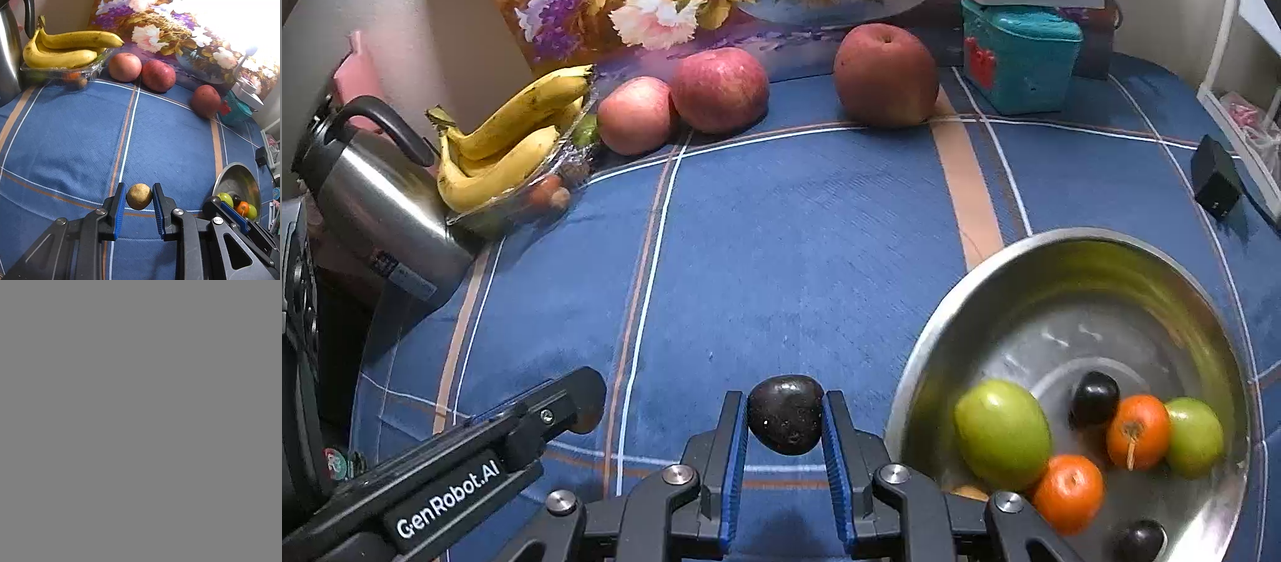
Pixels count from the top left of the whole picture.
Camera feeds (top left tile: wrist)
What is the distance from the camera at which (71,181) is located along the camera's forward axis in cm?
15.9

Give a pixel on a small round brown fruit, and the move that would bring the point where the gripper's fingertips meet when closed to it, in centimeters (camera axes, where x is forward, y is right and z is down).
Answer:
(139, 199), offset (-1.8, 0.2, 0.7)

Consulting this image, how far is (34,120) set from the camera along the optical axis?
177 mm

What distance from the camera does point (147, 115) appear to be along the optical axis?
24.8cm

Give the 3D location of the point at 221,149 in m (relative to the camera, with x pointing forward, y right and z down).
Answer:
(0.277, 0.196, 0.018)

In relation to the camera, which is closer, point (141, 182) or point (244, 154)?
point (141, 182)

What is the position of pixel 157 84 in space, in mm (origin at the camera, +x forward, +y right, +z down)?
(265, 37, -121)

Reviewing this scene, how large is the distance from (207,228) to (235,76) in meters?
0.344

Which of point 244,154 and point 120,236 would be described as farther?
point 244,154

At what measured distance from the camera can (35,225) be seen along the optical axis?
0.360 ft

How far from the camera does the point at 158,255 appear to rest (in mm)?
141

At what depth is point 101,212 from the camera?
72 mm

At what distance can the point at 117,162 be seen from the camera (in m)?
0.192

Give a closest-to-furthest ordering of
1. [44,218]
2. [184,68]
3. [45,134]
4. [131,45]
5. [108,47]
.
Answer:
[44,218], [45,134], [108,47], [131,45], [184,68]

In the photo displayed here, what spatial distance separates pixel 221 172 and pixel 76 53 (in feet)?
1.124

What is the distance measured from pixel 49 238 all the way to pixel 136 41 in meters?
0.360

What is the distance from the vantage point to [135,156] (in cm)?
20.5

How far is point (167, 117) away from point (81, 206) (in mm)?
219

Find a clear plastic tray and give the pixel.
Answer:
(60, 72)
